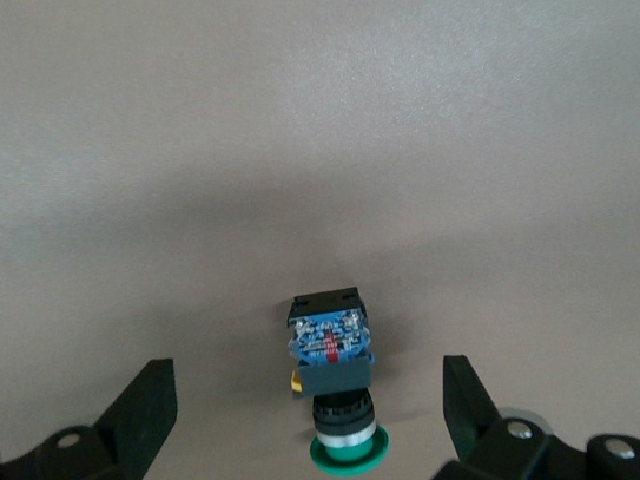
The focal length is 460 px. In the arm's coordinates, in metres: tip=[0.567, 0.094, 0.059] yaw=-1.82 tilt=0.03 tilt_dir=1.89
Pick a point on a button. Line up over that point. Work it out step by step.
Button: at (334, 381)
Spot straight below the gripper: (316, 323)
Error right in the picture ≈ 0.007 m
Error up in the picture ≈ -0.025 m
Picture right, in the arm's axes = (cos(yaw), sin(yaw)) = (cos(-1.82), sin(-1.82)) = (-0.247, -0.969)
Picture up, in the arm's axes = (-sin(yaw), cos(yaw)) = (0.969, -0.247)
Move = error right × picture right + error up × picture up = 0.007 × (-0.247, -0.969) + (-0.025) × (0.969, -0.247) = (-0.026, -0.001) m
Goal = tip + move = (0.567, 0.094) + (-0.026, -0.001) = (0.541, 0.093) m
Distance to move = √((-0.026)² + (-0.001)²) = 0.026 m
Lined up before the move (within 0.02 m)? 0.026 ≥ 0.02, so no
